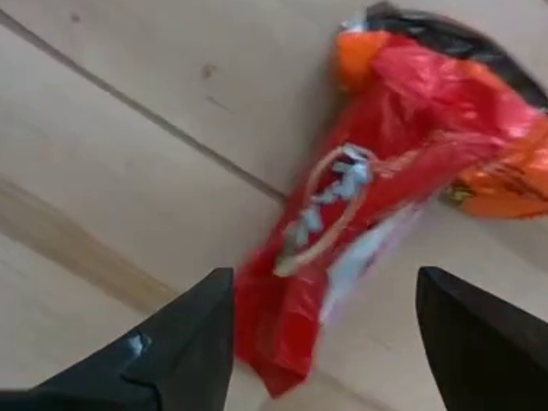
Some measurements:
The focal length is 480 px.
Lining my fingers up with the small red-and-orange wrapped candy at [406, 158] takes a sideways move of 1.4 cm to the right.
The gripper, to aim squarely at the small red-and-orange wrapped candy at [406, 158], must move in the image up.
